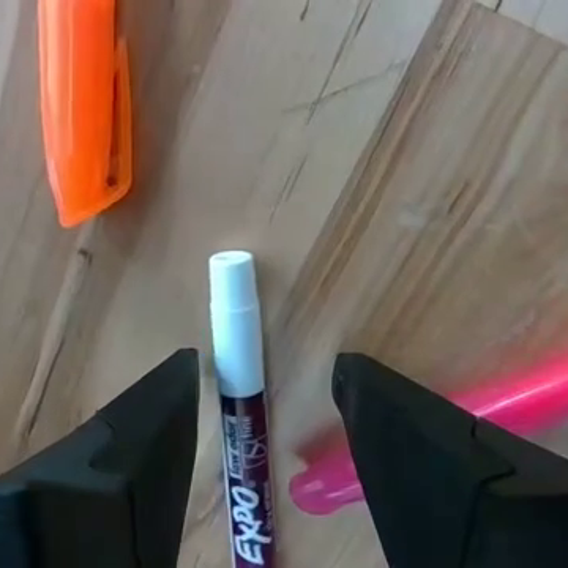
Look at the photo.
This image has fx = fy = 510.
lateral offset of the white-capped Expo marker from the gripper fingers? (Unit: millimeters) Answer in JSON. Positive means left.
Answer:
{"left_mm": 10}
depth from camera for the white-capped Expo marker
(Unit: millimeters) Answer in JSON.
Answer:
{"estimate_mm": 100}
